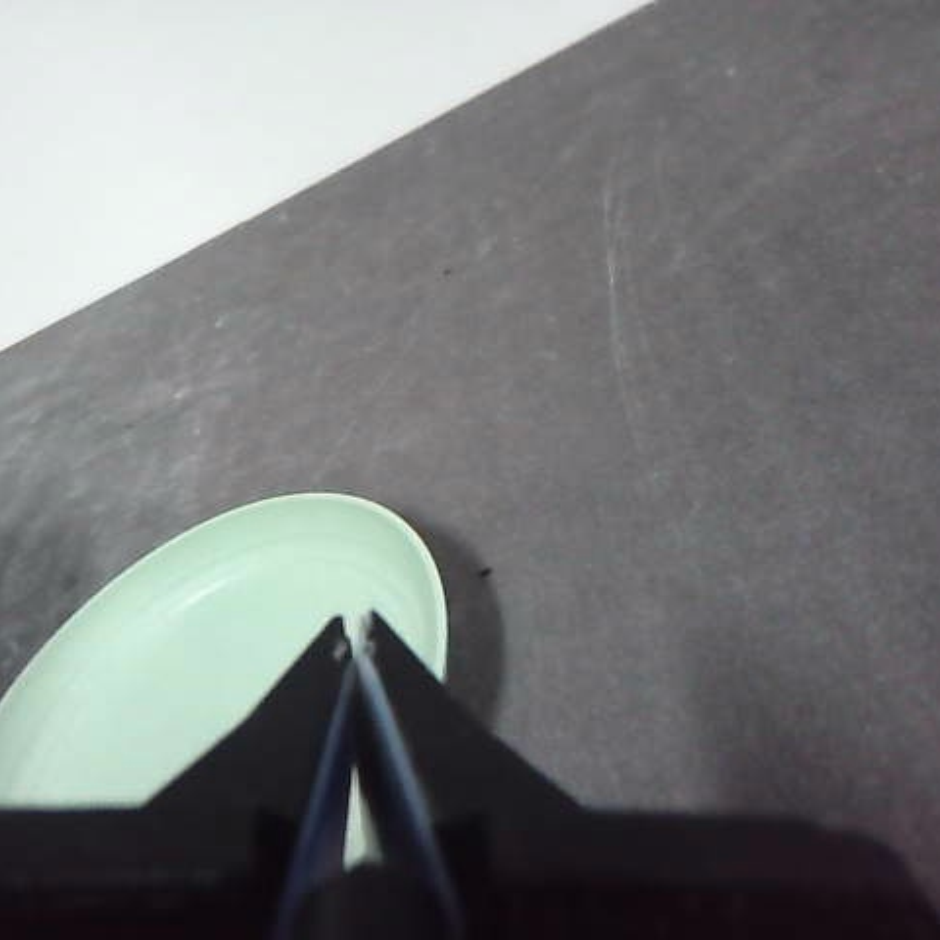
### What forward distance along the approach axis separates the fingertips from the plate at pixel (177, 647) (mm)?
193 millimeters.

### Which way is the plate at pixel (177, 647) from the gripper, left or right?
Left.

